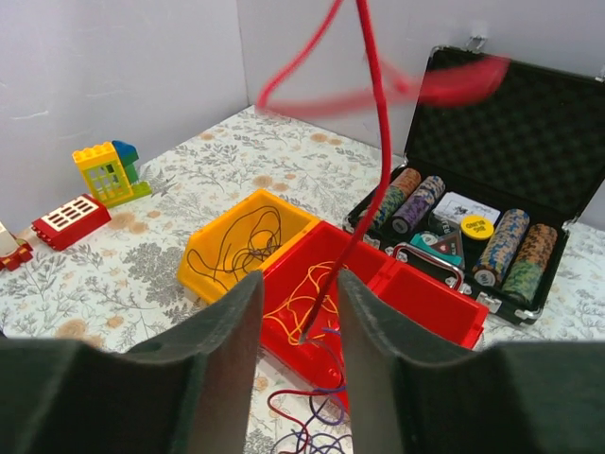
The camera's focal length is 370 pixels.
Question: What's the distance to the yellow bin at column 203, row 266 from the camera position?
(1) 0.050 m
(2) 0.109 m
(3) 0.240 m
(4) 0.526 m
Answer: 4

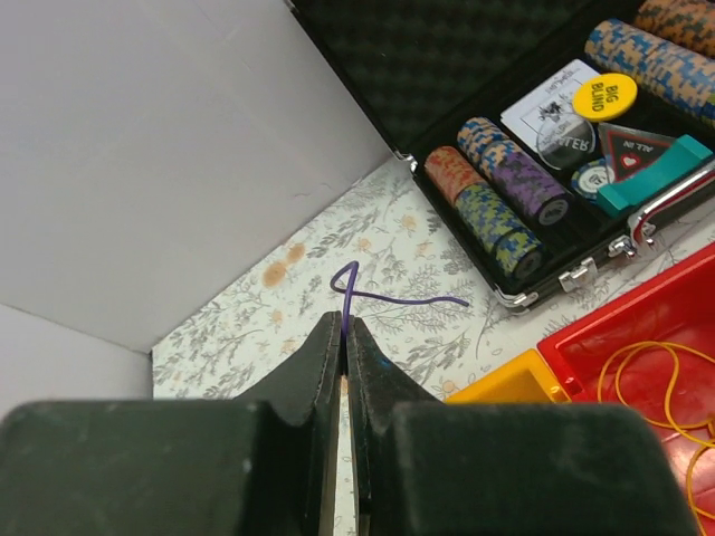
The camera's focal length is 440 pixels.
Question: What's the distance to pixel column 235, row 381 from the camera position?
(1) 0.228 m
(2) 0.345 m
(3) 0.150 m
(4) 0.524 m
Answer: 4

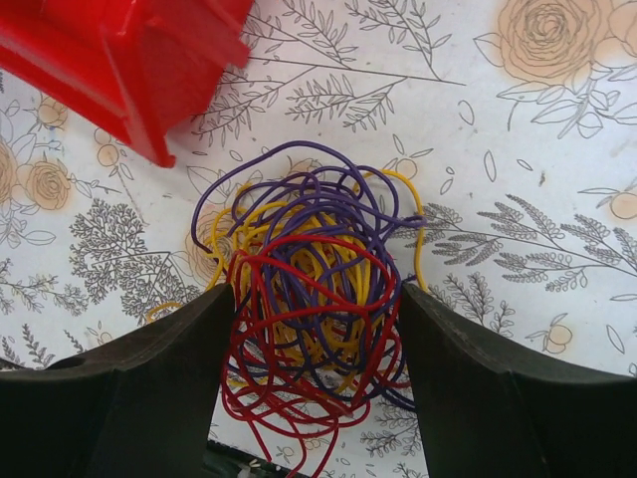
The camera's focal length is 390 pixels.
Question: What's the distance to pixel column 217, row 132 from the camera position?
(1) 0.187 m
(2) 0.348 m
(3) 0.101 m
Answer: 1

